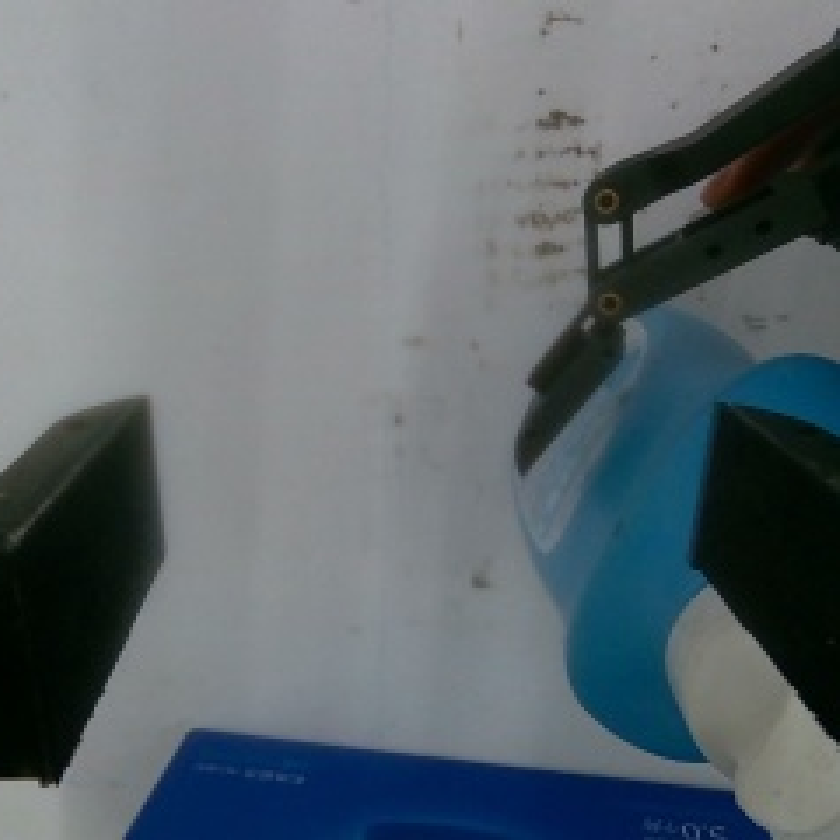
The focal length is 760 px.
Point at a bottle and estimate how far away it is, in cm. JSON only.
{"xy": [617, 565], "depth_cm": 14.6}
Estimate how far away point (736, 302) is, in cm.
27.6
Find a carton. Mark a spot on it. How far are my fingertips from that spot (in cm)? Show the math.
Where the fingertips would meet: at (423, 463), depth ~ 11.2 cm
Carton: at (453, 799), depth ~ 30.4 cm
Forward = object depth - fingertip depth = 30.4 - 11.2 = 19.2 cm
Right of the fingertips ~ 3.1 cm
Down from the fingertips ~ 14.7 cm
Total distance = sqrt(forward**2 + right**2 + down**2) = sqrt(19.2**2 + 3.1**2 + 14.7**2) = 24.4 cm
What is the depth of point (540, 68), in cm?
26.7
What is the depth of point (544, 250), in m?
0.281
